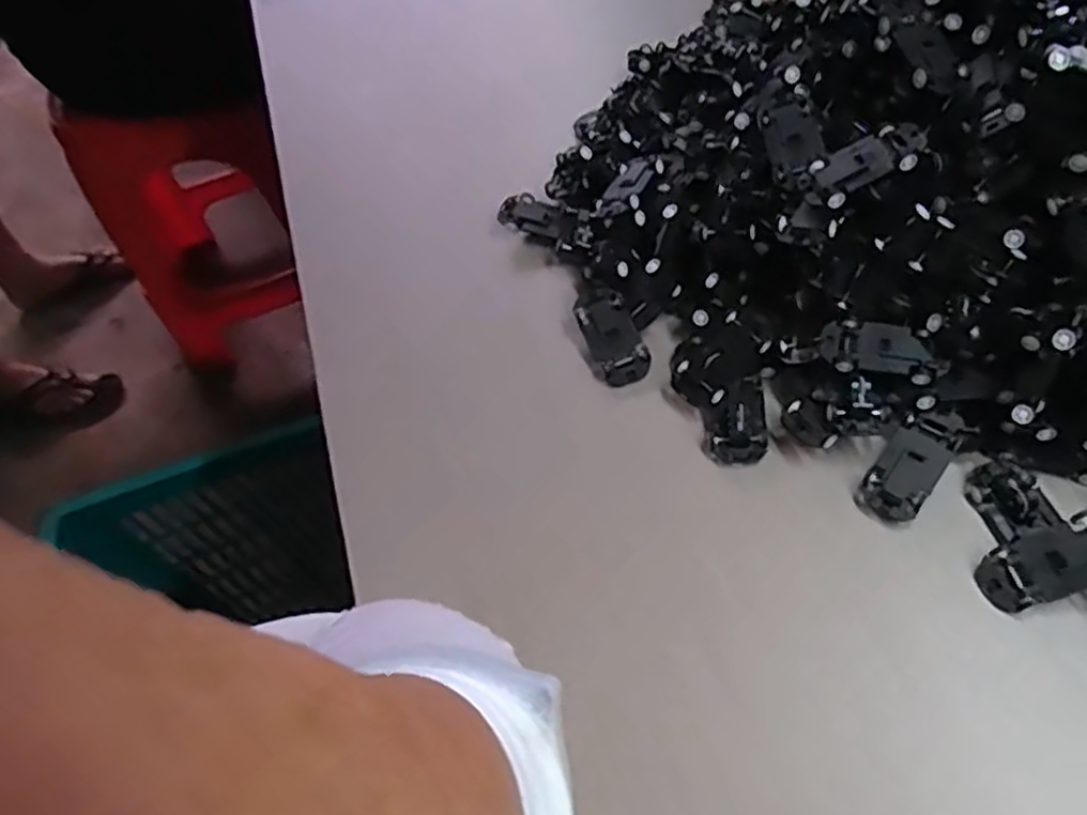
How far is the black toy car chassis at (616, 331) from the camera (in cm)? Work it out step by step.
Edge pixels: (591, 286), (625, 386)
Physical span ~ 6.2 cm
Apparent span = sqrt((625 - 591)**2 + (386 - 286)**2) = 106 px
Focal length ~ 770 px
Distance from the camera = focal length * physical span / apparent span = 770 * 6.2 / 106 = 45.0 cm
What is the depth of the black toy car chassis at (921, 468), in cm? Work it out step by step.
Edge pixels: (953, 412), (876, 517)
Physical span ~ 6.5 cm
Apparent span = sqrt((953 - 876)**2 + (517 - 412)**2) = 130 px
Distance from the camera = focal length * physical span / apparent span = 770 * 6.5 / 130 = 38.5 cm
